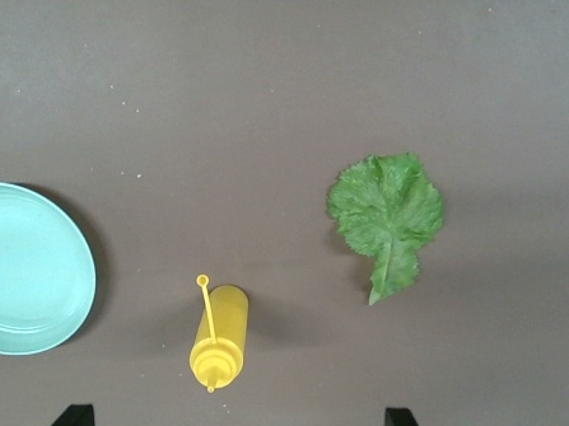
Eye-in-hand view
Estimate the camera's range to the mint green plate at (3, 267). Report lengths in centimeters.
The camera is 54.6cm from the mint green plate at (3, 267).
How far from the camera would you say the lettuce at (386, 211) is? Report lengths in centimeters.
It's roughly 53.8cm from the lens.
Depth estimate for point (122, 336), please. Report lengths in centimeters.
Roughly 57.3cm.
How far does point (308, 146) lie from the point of view of this shot? Report lengths in centimeters.
The depth is 53.2cm.
Find the distance between point (383, 333) and the camera. Report lengths in centimeters.
I'd say 57.9cm.
What's the distance between the mint green plate at (3, 267) and the lettuce at (386, 211)? Report lengths in centimeters.
Just about 43.3cm.
How far is point (138, 308) from me, looking through this camera? Report lengths in centimeters.
56.6cm from the camera.
For this image, is point (547, 40) less than 30cm away from the camera? Answer yes or no.
no
